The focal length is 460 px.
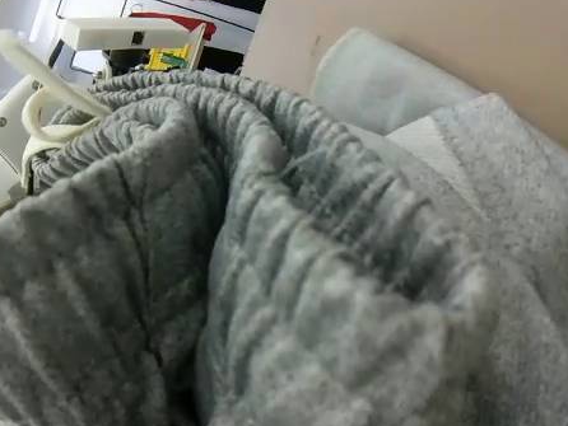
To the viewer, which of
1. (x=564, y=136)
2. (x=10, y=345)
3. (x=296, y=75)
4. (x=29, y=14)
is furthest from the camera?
(x=29, y=14)

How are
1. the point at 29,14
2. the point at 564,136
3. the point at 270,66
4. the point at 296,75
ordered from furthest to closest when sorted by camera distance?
the point at 29,14 > the point at 270,66 > the point at 296,75 > the point at 564,136

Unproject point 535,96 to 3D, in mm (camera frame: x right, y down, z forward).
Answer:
(89, -42, 144)

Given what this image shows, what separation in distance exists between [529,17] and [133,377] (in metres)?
0.18

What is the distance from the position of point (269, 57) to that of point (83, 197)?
0.49 metres

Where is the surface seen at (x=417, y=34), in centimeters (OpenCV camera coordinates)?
(7.2, -9.7, 23.1)

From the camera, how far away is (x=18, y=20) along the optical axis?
3.56 meters

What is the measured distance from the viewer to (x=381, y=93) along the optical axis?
0.22 meters

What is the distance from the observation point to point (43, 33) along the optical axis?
159.53 inches

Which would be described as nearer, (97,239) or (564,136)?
(97,239)

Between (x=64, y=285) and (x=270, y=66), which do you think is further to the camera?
(x=270, y=66)

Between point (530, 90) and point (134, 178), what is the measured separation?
5.42 inches

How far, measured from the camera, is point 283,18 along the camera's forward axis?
0.53m

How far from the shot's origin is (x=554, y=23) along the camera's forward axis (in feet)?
0.45

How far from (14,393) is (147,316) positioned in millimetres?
31

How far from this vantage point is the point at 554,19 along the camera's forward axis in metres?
0.14

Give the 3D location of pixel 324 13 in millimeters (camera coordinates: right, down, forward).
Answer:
(37, -179, 387)

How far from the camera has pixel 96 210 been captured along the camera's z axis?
8.4 centimetres

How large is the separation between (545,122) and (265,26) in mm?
543

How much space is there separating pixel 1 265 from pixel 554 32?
0.18 metres

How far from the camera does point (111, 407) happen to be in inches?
3.15

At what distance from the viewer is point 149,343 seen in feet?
0.28

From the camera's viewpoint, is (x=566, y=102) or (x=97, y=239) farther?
(x=566, y=102)
